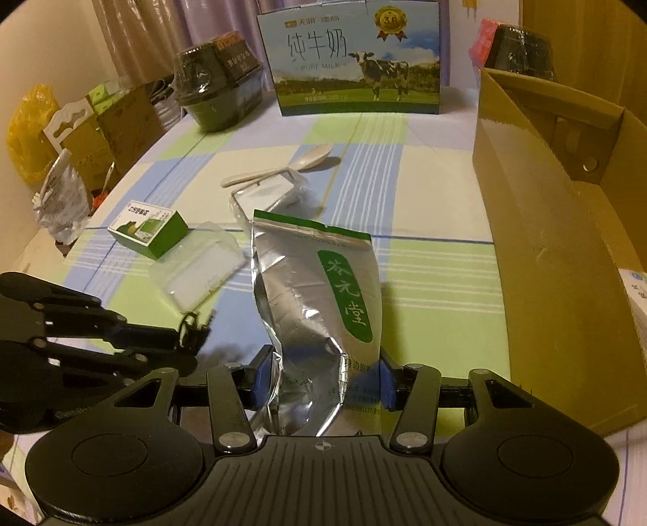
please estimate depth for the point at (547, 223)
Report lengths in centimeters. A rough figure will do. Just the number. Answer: 13
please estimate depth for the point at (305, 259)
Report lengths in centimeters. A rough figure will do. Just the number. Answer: 14
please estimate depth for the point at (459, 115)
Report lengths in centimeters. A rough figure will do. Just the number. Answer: 41
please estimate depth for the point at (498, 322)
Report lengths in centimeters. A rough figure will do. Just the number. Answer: 21
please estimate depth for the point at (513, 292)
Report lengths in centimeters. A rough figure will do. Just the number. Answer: 19
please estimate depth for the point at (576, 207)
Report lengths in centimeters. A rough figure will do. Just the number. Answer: 10
